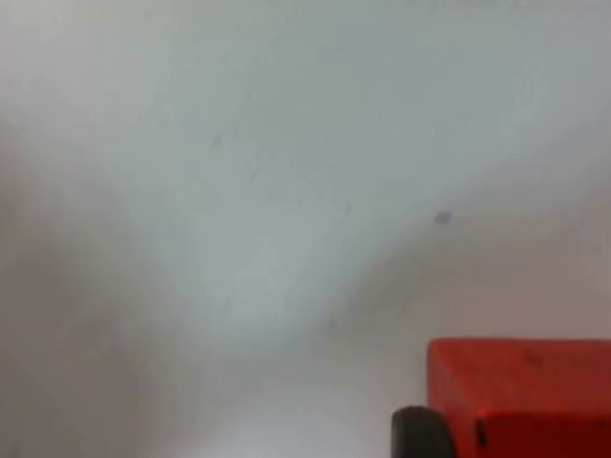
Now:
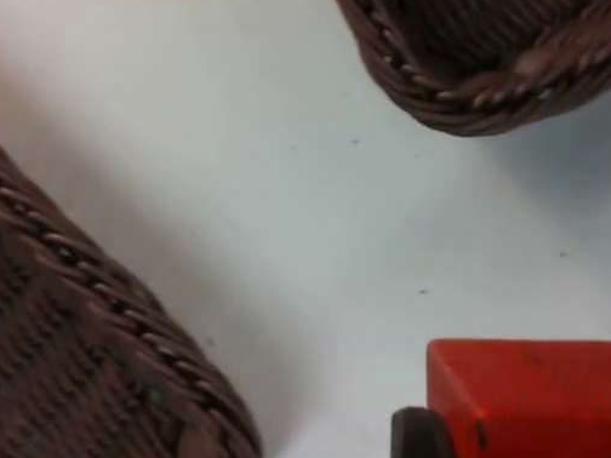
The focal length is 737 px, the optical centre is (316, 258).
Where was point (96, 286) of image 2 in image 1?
out of view
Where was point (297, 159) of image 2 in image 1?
out of view
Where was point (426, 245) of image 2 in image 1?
[443, 114]
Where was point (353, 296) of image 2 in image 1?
[275, 222]
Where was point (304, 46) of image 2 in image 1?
out of view
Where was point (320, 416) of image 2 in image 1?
out of view
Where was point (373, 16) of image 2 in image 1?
out of view
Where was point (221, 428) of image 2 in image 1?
out of view
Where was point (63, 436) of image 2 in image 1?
out of view
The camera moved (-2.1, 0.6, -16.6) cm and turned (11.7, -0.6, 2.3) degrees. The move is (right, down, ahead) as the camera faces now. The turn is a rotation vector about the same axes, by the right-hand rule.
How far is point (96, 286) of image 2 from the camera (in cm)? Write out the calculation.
In image 1: out of view, so can't triangulate
Estimated depth ≈ 24.5 cm
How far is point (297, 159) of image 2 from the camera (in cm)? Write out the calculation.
In image 1: out of view, so can't triangulate
Estimated depth ≈ 31.0 cm
